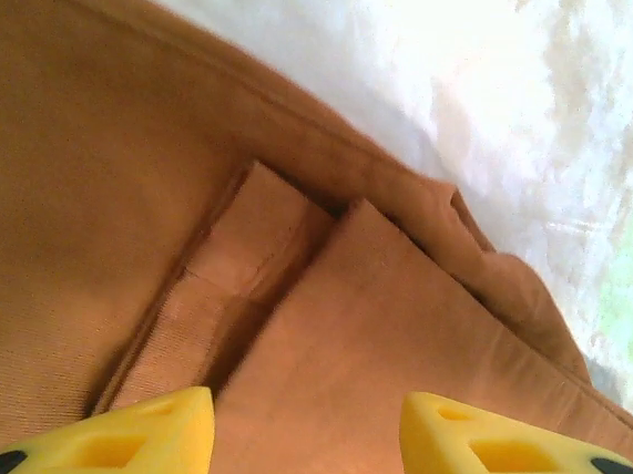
Okay, point (333, 49) versus point (122, 456): which one's closer to the camera? Return JSON.
=> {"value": "point (122, 456)"}
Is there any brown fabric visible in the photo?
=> Yes, brown fabric is visible in the photo.
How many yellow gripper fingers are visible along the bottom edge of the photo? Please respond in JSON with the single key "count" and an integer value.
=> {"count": 2}
What's the depth to point (305, 13) in inches? Return JSON.
=> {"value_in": 5.7}
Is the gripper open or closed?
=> The gripper is open.
Tell me: the spot located at (80, 193) or point (213, 350), which is nearer the camera? Return JSON.
=> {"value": "spot located at (80, 193)"}
